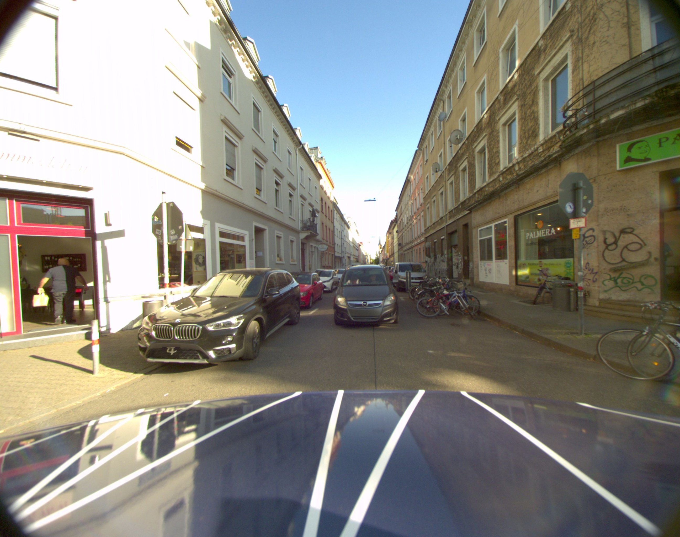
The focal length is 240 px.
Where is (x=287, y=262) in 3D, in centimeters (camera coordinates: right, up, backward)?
(-390, 60, -1736)

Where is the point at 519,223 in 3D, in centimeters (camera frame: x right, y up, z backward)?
(699, 186, -936)

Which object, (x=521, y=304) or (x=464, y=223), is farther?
(x=464, y=223)

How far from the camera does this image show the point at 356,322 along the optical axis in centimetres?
568

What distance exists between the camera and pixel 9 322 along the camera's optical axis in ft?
16.5

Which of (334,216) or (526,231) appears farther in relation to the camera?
(334,216)

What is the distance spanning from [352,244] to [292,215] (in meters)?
50.5

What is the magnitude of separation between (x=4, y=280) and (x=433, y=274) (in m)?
24.4

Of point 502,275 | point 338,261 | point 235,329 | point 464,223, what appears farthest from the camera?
point 338,261

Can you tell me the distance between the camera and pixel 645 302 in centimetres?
540

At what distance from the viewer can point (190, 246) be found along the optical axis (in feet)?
23.1

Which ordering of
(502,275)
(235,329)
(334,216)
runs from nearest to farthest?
(235,329), (502,275), (334,216)

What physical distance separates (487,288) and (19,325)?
619 inches

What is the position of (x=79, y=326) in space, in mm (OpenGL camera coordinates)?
(-7201, -1513, -6555)

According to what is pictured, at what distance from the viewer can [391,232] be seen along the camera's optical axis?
77598 millimetres

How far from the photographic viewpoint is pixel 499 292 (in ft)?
35.2

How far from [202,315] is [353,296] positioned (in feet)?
11.3

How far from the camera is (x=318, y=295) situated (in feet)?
35.2

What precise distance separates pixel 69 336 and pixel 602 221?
1282 centimetres

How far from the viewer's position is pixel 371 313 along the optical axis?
5.70 m

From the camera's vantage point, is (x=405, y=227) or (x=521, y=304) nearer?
(x=521, y=304)

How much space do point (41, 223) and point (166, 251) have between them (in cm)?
625

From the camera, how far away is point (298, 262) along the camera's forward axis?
19.8 meters
